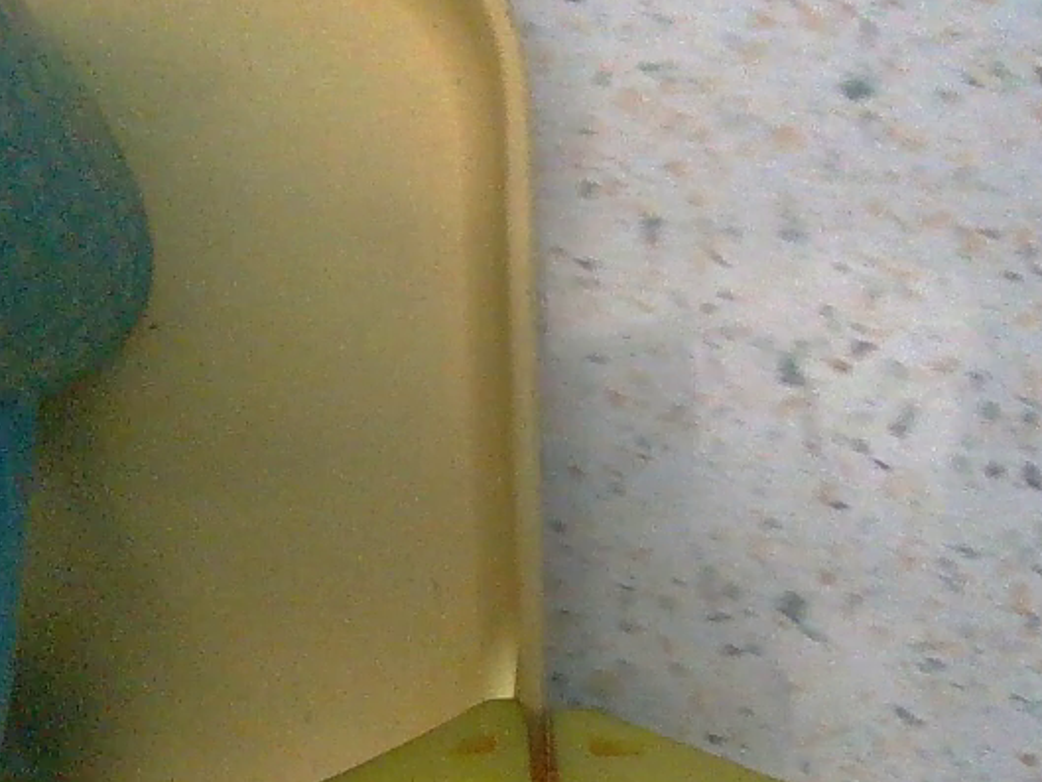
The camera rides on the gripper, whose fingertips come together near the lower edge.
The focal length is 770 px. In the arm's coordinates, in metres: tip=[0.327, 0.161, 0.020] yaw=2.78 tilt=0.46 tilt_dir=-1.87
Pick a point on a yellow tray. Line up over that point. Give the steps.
Yellow tray: pixel (284, 562)
Spot straight below the gripper: (551, 724)
Offset right in the picture ≈ -0.035 m
Offset up in the picture ≈ 0.022 m
Picture right, in the arm's axes = (cos(yaw), sin(yaw)) = (cos(2.78), sin(2.78)) = (-0.935, 0.354)
Picture up, in the arm's axes = (-sin(yaw), cos(yaw)) = (-0.354, -0.935)
Move = offset right × picture right + offset up × picture up = -0.035 × (-0.935, 0.354) + 0.022 × (-0.354, -0.935) = (0.025, -0.033) m
New position = tip + move = (0.327, 0.161) + (0.025, -0.033) = (0.352, 0.128) m
Length of the move = √(0.025² + (-0.033)²) = 0.041 m
Lined up to begin with (within 0.02 m)? 0.041 ≥ 0.02, so no
